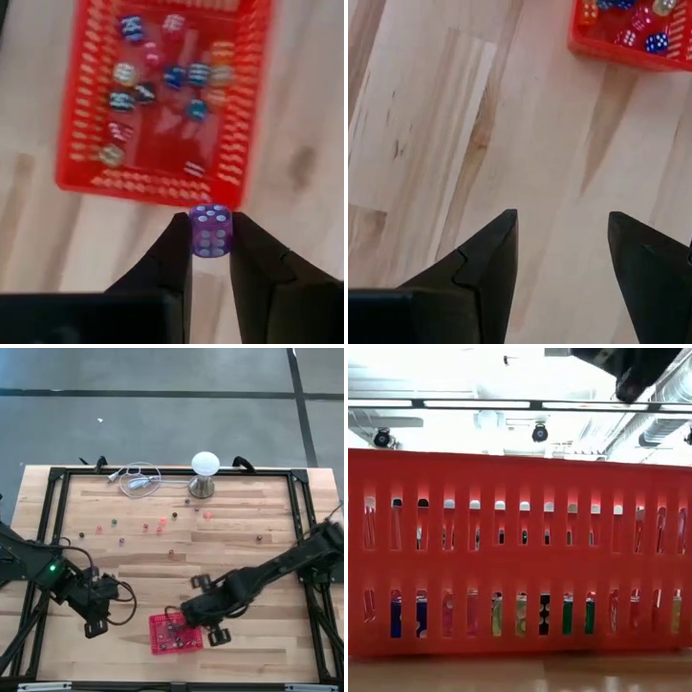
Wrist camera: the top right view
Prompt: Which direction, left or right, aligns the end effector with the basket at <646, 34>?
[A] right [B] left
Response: A

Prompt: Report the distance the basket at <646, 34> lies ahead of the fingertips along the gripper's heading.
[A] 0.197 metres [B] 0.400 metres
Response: A

